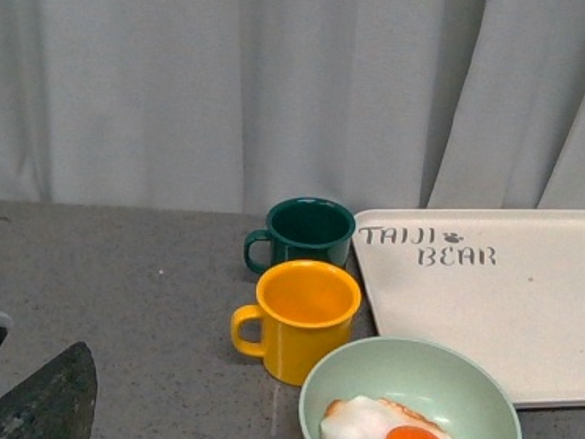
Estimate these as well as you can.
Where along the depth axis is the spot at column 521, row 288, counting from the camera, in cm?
58.8cm.
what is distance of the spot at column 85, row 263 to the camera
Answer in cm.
Approximately 59.6cm.
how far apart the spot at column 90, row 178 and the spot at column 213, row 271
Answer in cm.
They're about 18.4cm apart.
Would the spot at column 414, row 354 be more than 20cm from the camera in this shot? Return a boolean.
true
